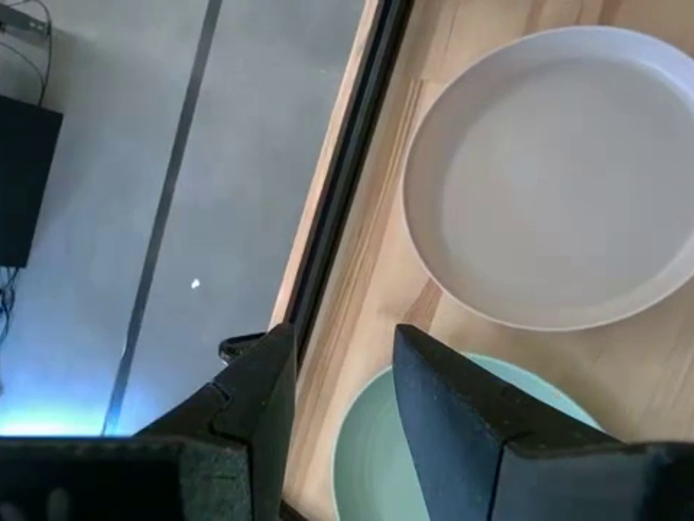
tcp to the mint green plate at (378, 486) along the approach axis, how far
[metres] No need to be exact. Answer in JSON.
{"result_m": 0.18}
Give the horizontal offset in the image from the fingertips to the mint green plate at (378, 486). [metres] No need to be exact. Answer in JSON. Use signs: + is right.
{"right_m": 0.04}
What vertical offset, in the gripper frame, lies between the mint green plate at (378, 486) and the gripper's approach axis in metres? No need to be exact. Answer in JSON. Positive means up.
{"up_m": -0.22}
